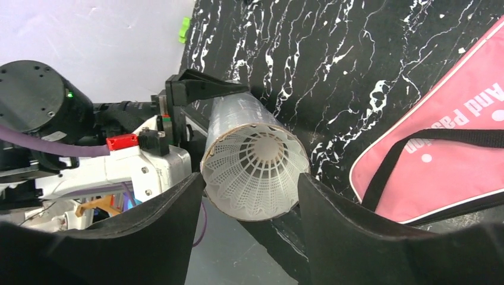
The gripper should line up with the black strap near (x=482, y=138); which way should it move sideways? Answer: right
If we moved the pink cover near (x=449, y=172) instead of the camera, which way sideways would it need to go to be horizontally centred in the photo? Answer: left
